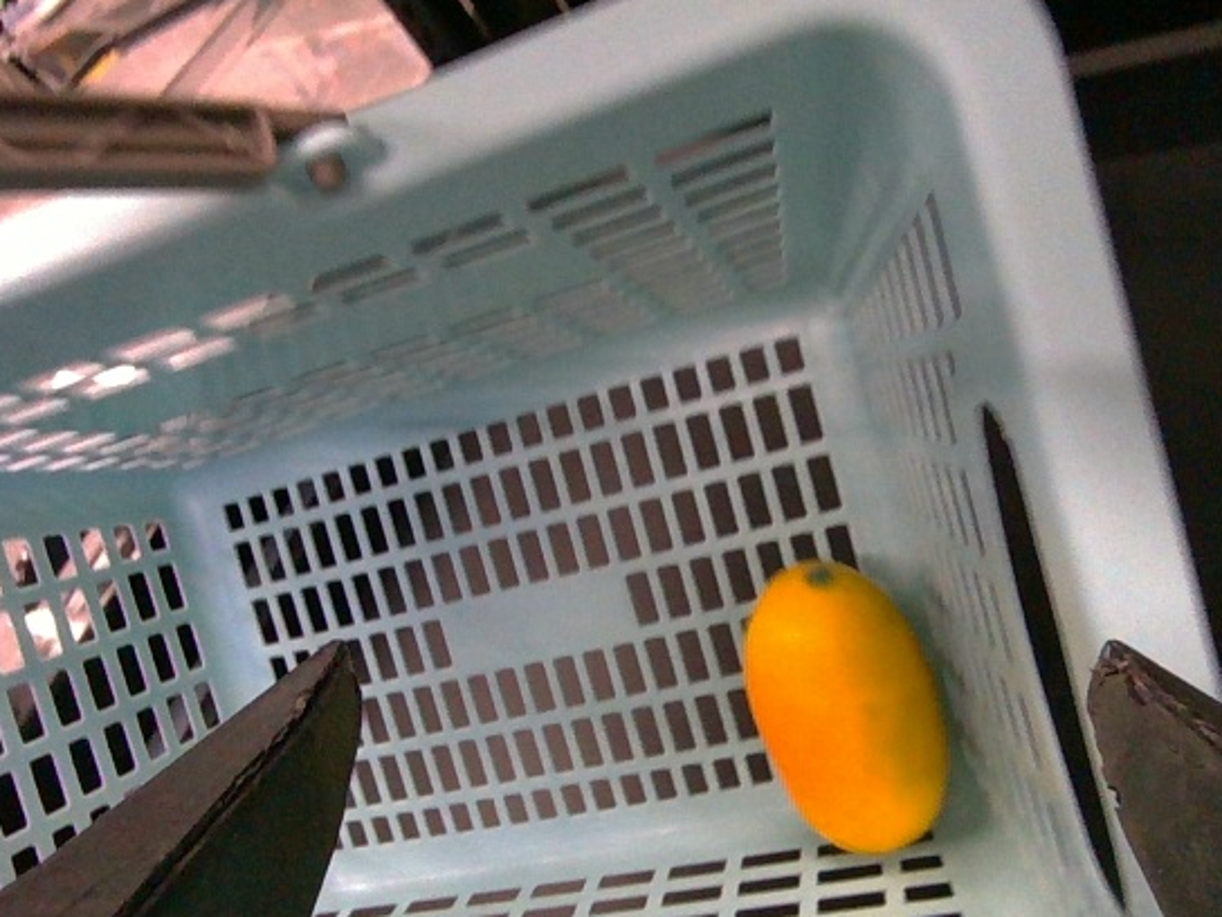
Could a parallel gripper set to 29 millimeters close around the mango near column 843, row 700?
Answer: No
how long is the mango near column 843, row 700 actually, not in the image
Answer: ~105 millimeters
